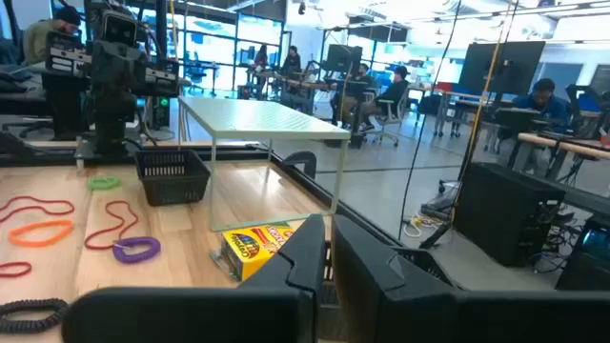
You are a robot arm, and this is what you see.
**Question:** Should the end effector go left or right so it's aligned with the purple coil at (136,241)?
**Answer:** Left, no doubt.

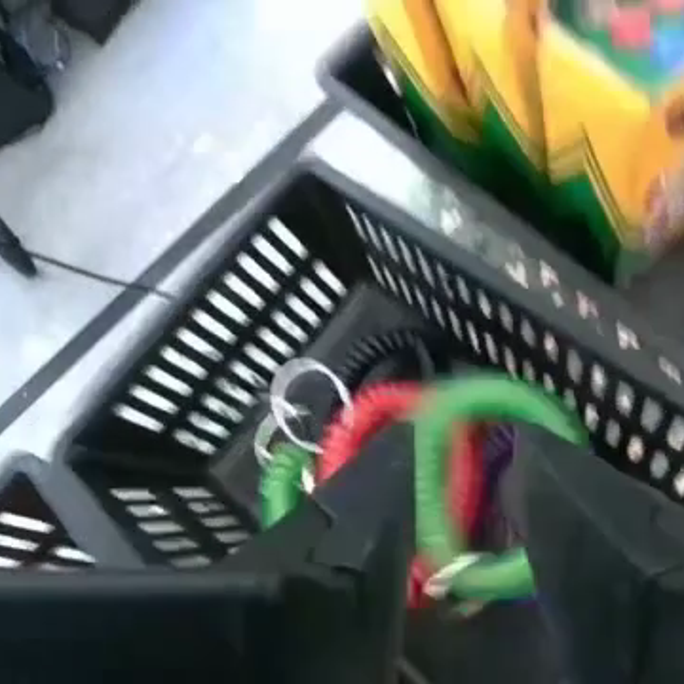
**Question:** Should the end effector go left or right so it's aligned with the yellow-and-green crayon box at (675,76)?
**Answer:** Right, no doubt.

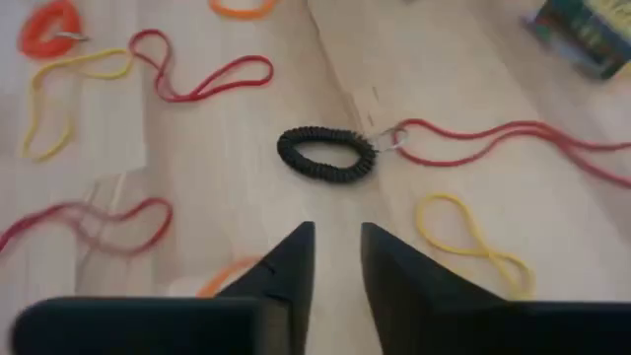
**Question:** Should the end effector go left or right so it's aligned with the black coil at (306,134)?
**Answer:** Left, no doubt.

